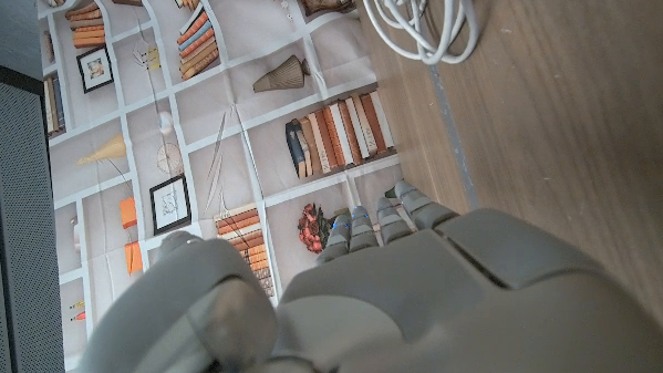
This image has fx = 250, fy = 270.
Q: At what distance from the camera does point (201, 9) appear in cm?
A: 59.9 cm
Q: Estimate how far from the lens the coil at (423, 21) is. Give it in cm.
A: 24.7 cm
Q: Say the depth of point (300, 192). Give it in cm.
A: 51.8 cm
